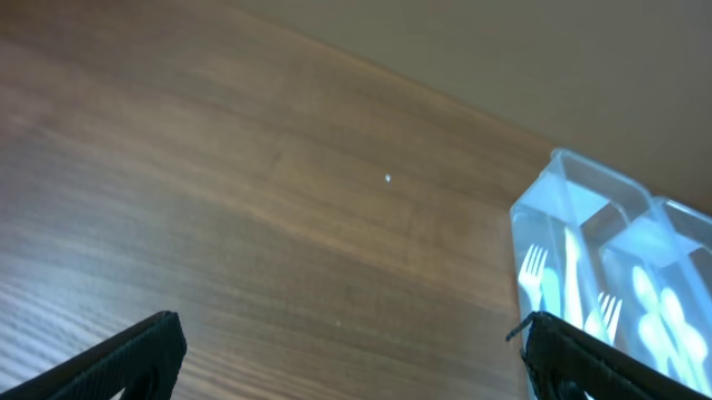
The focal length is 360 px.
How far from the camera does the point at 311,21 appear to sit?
576 mm

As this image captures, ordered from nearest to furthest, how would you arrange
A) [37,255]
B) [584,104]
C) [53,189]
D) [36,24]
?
[37,255]
[53,189]
[36,24]
[584,104]

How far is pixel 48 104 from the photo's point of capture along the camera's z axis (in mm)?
343

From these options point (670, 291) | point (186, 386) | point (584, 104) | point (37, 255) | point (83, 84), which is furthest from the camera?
point (584, 104)

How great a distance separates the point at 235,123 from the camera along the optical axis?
411 mm

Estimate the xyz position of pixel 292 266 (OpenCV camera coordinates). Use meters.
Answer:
(-0.056, 0.058, 0.319)

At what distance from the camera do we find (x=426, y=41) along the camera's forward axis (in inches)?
22.32

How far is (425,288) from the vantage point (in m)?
0.35

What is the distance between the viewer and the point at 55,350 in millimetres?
226

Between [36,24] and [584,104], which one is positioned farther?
[584,104]

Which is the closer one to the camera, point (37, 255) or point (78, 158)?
point (37, 255)

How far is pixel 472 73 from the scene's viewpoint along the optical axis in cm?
58.8

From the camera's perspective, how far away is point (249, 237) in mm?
323

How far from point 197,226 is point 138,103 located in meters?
0.17

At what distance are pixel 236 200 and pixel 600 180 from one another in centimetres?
41.9

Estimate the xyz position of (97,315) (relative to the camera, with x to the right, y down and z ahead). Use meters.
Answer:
(-0.177, 0.079, 0.246)

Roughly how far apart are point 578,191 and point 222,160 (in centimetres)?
42.1

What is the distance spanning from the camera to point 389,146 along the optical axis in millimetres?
478

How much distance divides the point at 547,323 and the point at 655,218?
0.48 meters

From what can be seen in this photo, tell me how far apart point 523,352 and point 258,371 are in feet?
0.79

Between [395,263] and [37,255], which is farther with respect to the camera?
[395,263]

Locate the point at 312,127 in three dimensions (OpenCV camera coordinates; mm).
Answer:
(-54, -89, 450)

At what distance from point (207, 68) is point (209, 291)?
0.995 feet
